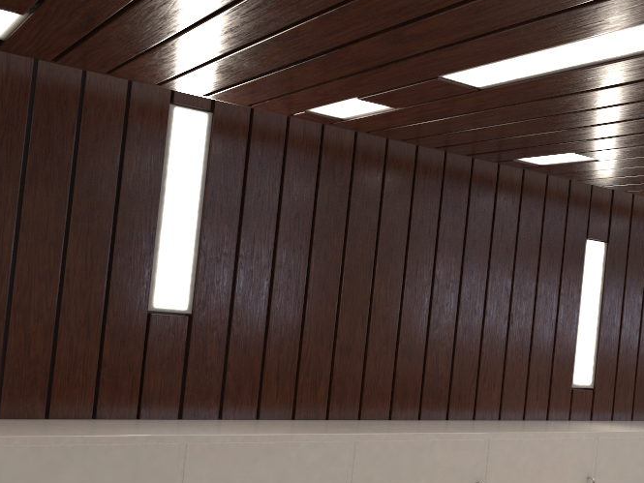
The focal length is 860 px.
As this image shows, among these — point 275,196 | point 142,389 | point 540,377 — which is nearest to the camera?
point 142,389

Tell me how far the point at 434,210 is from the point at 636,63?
2.62 m

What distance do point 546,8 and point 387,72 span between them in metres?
0.94

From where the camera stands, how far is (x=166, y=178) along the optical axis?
4.47 metres

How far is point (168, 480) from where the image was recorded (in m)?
4.02

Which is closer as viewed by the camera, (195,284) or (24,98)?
(24,98)

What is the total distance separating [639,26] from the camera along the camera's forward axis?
2.40 m

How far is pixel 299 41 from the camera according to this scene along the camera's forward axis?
2.93 meters

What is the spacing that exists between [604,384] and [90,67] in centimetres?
421

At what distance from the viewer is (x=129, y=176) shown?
4.36 m

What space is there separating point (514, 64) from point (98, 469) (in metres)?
2.50

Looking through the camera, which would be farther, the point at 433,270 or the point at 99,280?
the point at 433,270

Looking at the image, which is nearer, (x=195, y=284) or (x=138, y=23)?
(x=138, y=23)

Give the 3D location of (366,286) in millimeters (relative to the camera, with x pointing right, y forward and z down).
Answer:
(263, 5045, 268)

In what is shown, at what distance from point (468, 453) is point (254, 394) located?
1.30m

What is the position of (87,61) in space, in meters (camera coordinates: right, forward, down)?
(-0.94, 3.59, -0.72)

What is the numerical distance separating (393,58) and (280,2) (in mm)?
578

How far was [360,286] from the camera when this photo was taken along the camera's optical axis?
503cm

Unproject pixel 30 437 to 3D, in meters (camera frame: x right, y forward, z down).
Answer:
(-1.23, 3.73, 0.83)

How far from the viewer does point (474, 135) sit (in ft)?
13.7

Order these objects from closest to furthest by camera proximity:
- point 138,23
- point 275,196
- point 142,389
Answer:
1. point 138,23
2. point 142,389
3. point 275,196

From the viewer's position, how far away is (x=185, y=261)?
4514 mm

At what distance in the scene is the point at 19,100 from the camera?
4112 mm
